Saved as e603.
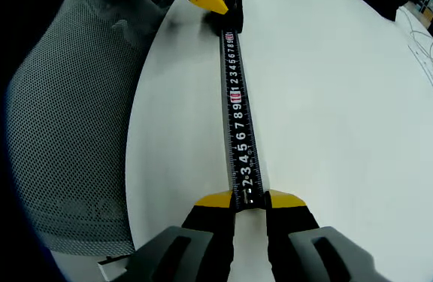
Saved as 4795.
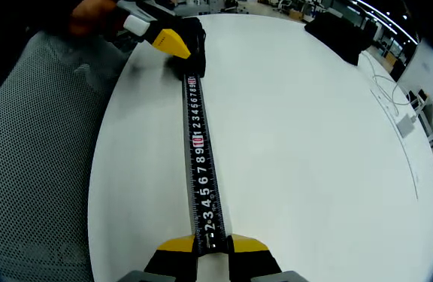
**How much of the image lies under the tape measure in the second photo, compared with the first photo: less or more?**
less

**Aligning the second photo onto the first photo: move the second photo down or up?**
up

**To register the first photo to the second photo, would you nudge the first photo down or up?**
down

